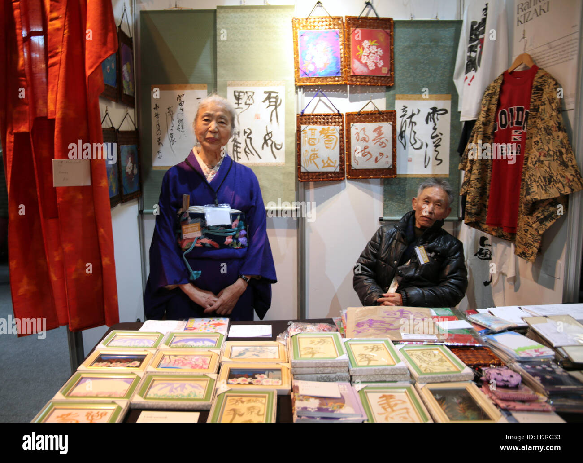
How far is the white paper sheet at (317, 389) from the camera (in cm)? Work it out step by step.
Opposite edges: (297, 389), (339, 391)
Actual span ≈ 12.1 cm
Apparent span = √((339 − 297)² + (391 − 389)²) = 42 px
Focal length ≈ 400 px
Depth = focal length × actual span ÷ apparent span = 400 × 12.1 ÷ 42 = 115.2 cm
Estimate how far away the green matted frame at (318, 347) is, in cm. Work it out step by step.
Opposite edges: (291, 346), (343, 345)
Actual span ≈ 17.5 cm
Apparent span = √((343 − 291)² + (346 − 345)²) = 52 px
Depth = focal length × actual span ÷ apparent span = 400 × 17.5 ÷ 52 = 134.6 cm
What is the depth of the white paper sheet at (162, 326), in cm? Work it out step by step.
Opposite edges: (140, 327), (184, 327)
Actual span ≈ 17.6 cm
Apparent span = 184 − 140 = 44 px
Depth = focal length × actual span ÷ apparent span = 400 × 17.6 ÷ 44 = 160.0 cm
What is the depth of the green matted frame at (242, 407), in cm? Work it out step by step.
Opposite edges: (211, 406), (277, 406)
Actual span ≈ 18.0 cm
Apparent span = 277 − 211 = 66 px
Depth = focal length × actual span ÷ apparent span = 400 × 18.0 ÷ 66 = 109.1 cm
